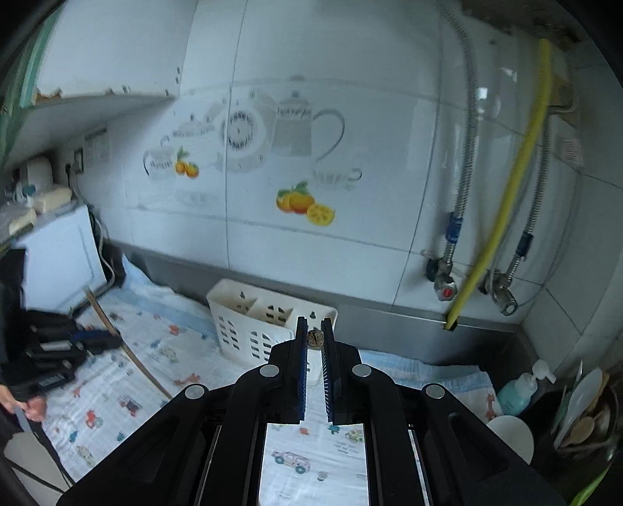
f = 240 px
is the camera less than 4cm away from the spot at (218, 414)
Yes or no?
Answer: no
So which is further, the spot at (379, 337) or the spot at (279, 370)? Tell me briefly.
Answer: It's the spot at (379, 337).
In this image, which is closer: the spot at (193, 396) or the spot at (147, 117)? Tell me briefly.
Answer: The spot at (193, 396).
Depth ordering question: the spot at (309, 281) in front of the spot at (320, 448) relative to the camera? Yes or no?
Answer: no
